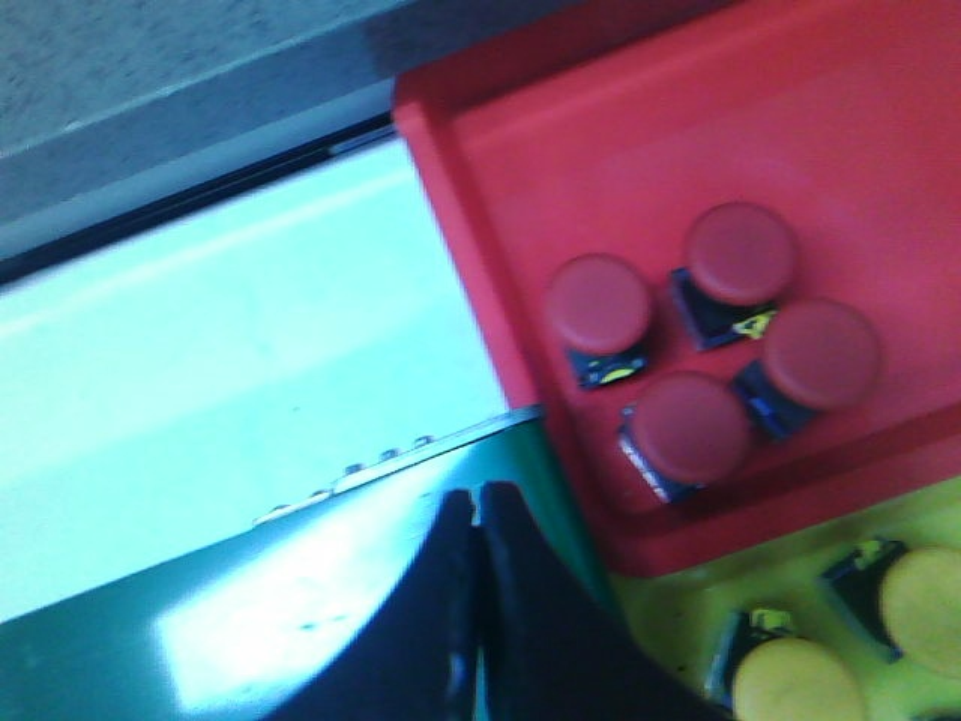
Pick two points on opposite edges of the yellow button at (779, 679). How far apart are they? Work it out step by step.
Real span ≈ 3.5 cm
Opposite edges: (735, 679), (855, 679)
Span in pixels = 855 − 735 = 120 px
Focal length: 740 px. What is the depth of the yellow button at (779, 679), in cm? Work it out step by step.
Distance = focal length × real span ÷ span in pixels = 740 × 3.5 ÷ 120 = 21.6 cm
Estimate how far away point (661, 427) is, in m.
0.246
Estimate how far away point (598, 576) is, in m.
0.250
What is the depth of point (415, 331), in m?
0.351
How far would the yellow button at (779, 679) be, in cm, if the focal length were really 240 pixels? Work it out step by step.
Distance = focal length × real span ÷ span in pixels = 240 × 3.5 ÷ 120 = 7.0 cm
